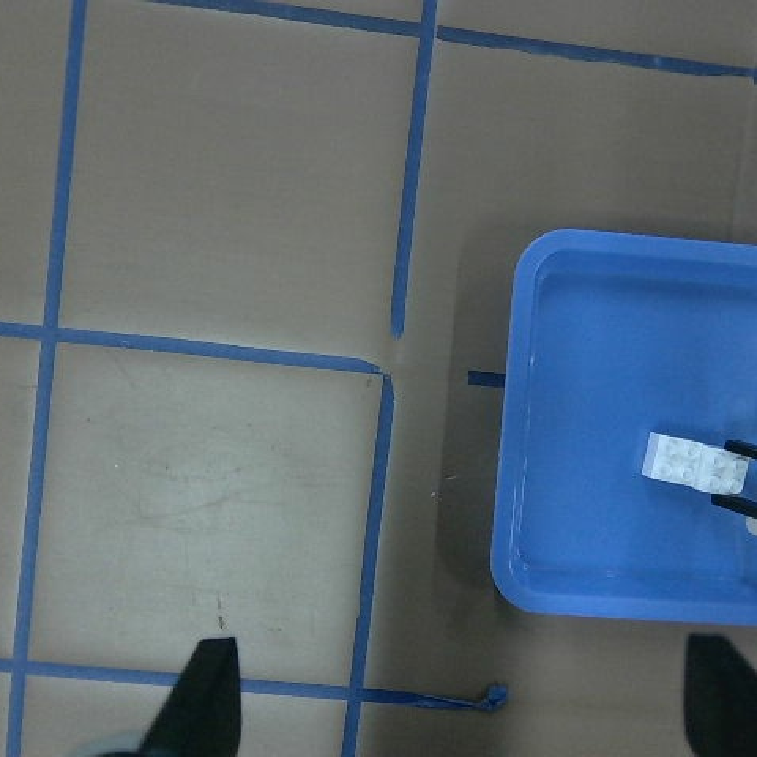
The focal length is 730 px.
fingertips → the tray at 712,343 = 44.1 centimeters.
